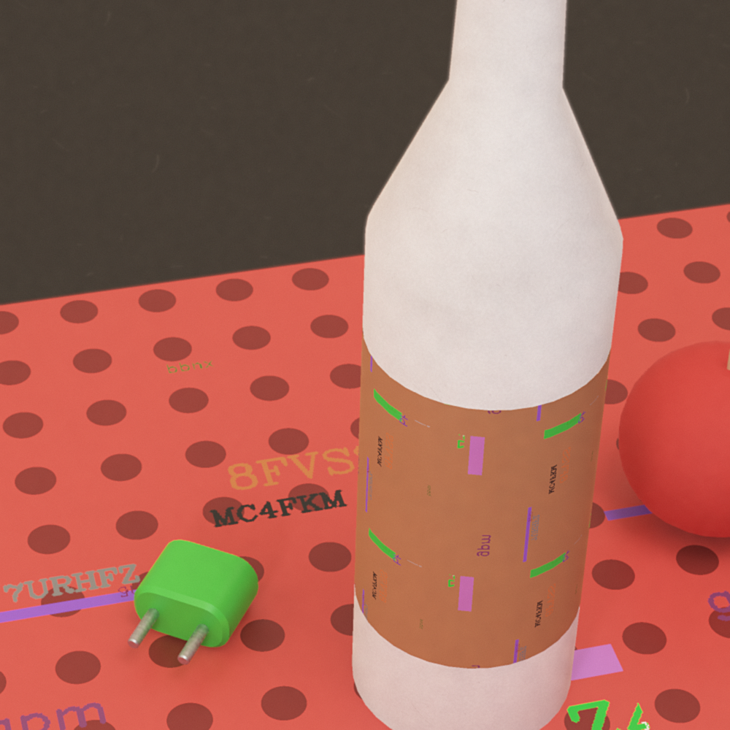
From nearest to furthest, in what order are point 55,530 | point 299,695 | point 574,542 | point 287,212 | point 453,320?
point 453,320, point 574,542, point 299,695, point 55,530, point 287,212

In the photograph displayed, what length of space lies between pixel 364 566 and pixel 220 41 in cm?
214.7

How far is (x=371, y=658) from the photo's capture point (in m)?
0.766

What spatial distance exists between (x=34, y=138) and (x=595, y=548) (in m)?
1.905

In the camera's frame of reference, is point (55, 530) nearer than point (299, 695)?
No

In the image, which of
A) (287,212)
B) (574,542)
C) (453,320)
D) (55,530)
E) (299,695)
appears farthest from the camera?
(287,212)

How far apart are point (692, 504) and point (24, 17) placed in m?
2.175

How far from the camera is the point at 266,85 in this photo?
276.2 centimetres

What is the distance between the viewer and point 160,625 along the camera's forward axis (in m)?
0.803

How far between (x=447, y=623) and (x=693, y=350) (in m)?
0.164

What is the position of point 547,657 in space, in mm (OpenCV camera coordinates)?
(60, 96, 754)

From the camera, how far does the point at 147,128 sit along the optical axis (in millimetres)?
2685

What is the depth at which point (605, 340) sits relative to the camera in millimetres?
684

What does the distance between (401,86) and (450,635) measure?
207.6 cm

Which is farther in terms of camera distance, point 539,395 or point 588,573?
point 588,573

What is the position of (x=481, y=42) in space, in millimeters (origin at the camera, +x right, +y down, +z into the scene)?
(32, -87, 623)

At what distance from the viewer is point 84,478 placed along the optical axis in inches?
34.16

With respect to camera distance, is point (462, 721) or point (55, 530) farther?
point (55, 530)

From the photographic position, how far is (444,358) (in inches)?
26.18

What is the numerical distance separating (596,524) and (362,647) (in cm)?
12.6

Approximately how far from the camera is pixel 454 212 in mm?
646

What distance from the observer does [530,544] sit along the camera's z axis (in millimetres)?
712

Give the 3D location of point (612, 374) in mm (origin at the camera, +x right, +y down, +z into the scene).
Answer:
(99, 4, 923)
